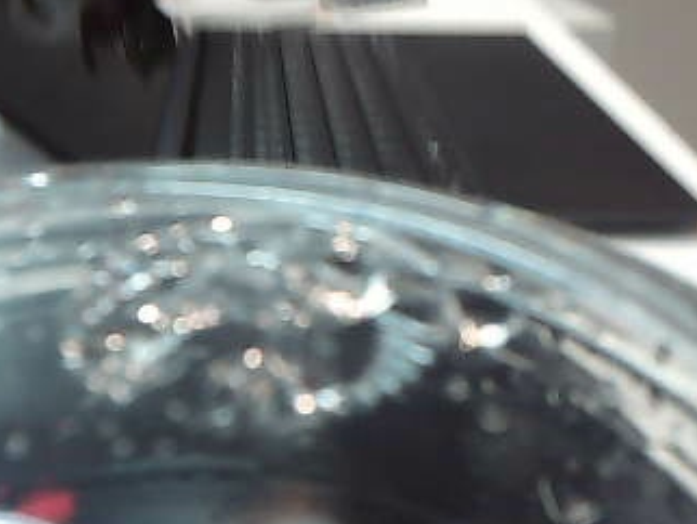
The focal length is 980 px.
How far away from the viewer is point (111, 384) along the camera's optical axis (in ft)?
0.892

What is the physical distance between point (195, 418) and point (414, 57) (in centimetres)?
33.9

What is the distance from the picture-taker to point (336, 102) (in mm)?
472

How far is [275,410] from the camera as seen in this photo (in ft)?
0.872

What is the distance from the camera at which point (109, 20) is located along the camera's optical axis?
0.478m

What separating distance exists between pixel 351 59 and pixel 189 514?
35.8 centimetres

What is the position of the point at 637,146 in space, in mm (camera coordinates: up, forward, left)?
(50, 441, -125)

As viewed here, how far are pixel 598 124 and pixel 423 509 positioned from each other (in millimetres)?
281

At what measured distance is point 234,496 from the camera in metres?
0.234

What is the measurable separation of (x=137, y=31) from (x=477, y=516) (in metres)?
0.346

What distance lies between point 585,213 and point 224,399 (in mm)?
170

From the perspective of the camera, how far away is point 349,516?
230 millimetres

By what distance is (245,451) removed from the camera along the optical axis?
0.818 feet

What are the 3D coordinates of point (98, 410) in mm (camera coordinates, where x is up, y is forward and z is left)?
(-40, 262, 68)

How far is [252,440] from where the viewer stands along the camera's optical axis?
0.254 m

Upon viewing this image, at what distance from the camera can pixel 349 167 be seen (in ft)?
1.315

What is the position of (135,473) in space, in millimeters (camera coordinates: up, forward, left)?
(-53, 240, 53)
